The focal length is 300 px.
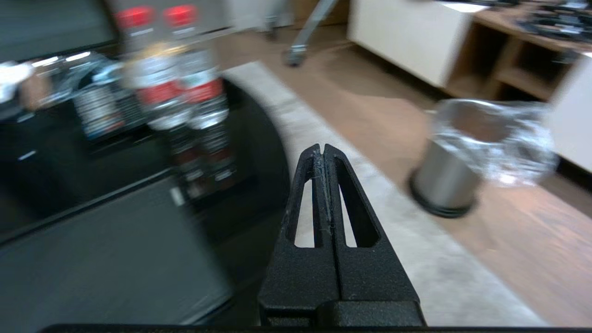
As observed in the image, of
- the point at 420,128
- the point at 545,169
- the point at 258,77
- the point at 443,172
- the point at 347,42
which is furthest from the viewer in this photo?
the point at 347,42

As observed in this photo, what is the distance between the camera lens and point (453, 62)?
118.1 centimetres

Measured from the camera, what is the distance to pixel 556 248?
34.82 inches

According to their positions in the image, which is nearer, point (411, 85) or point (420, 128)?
point (420, 128)

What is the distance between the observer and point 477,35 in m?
1.112

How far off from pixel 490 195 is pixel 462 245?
0.256 m

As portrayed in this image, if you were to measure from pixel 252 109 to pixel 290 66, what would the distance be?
1184 millimetres

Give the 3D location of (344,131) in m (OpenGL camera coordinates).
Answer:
(0.216, 0.185, -1.293)

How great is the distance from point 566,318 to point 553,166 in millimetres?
589

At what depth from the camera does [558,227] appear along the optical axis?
932 millimetres

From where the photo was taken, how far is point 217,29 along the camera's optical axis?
2.108m

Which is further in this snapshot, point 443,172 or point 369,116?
point 369,116

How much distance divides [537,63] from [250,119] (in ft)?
3.598

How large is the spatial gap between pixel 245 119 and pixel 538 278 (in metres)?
0.897

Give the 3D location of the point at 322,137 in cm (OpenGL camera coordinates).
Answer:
(11.5, 15.4, -125.4)

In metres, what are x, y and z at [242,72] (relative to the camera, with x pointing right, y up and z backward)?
(-0.285, 0.559, -1.647)

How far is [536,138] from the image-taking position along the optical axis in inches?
28.98

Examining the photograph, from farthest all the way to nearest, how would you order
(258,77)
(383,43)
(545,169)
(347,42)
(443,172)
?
1. (347,42)
2. (258,77)
3. (383,43)
4. (443,172)
5. (545,169)

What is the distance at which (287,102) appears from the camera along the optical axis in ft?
4.721

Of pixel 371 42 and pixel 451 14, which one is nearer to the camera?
pixel 451 14

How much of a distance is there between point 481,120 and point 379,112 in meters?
0.541

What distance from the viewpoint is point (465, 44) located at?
1.121 metres

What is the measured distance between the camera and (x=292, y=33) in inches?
79.61
